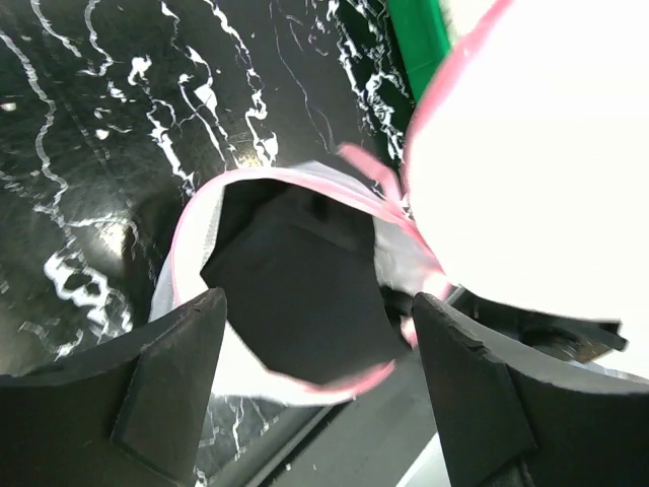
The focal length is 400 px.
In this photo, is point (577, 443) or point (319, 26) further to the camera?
point (319, 26)

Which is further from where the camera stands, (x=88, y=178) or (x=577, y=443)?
(x=88, y=178)

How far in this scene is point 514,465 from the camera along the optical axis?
76 mm

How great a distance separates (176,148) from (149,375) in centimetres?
23.4

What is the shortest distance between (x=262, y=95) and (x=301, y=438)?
0.979 feet

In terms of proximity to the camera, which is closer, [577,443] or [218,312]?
[577,443]

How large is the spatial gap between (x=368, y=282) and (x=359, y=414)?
0.687 feet

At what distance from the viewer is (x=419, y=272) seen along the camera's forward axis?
222mm

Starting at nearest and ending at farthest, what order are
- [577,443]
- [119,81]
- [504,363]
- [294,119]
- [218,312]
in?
[577,443]
[504,363]
[218,312]
[119,81]
[294,119]

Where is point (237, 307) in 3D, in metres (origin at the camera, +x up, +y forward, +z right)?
(-0.034, 0.225, -0.050)

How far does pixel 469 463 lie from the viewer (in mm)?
99

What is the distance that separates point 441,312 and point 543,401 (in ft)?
0.20

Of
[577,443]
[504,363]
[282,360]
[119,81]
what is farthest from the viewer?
[119,81]

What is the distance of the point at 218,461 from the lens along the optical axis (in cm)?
30.5

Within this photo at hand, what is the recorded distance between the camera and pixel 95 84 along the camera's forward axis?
0.26m

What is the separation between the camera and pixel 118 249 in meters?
0.26

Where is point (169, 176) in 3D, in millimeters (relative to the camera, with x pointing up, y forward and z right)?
(51, 282, -112)

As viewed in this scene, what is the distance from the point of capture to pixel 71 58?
0.25m

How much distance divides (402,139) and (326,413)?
28.4 centimetres

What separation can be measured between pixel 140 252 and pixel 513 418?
258mm

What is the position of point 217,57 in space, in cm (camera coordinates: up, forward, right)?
(14.6, 30.1, -8.3)

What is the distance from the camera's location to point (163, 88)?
279 mm

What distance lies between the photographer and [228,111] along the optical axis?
307 mm
